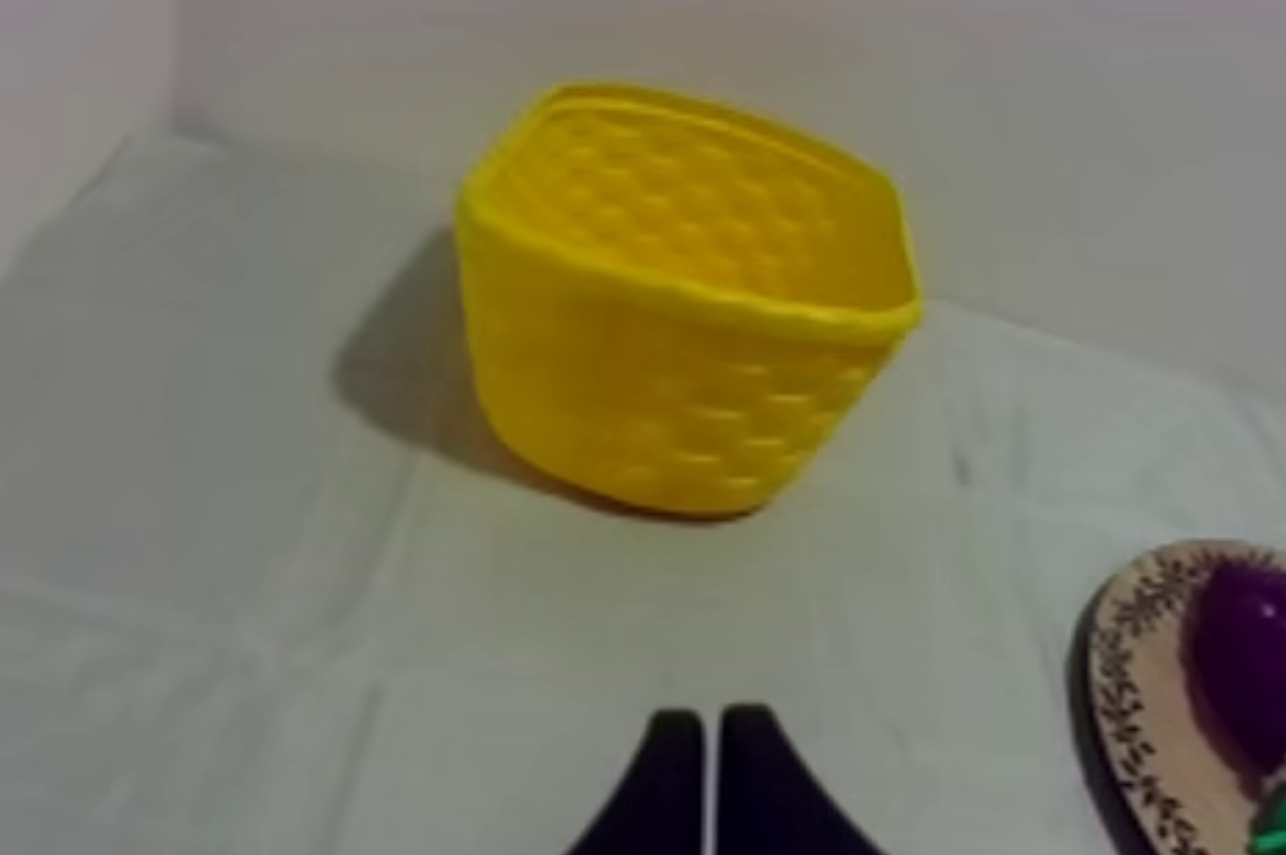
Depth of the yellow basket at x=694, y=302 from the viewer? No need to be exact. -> About 37 centimeters.
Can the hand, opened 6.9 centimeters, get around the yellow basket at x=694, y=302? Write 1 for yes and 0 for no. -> 0
